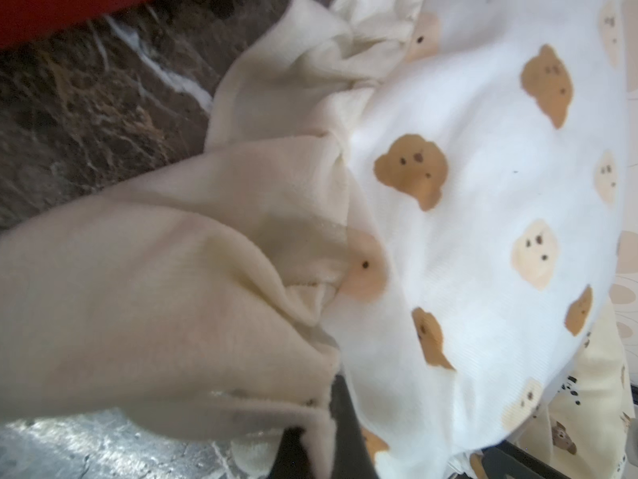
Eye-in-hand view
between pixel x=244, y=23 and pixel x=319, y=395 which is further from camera pixel x=244, y=23
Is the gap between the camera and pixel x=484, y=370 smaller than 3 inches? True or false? False.
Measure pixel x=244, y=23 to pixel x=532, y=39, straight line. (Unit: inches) 5.4
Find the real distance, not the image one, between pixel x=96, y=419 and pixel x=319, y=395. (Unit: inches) 4.1
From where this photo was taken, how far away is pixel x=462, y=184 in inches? 4.4
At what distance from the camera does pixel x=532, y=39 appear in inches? 4.6
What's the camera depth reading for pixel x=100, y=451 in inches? 4.6
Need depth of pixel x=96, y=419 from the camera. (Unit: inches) 4.5
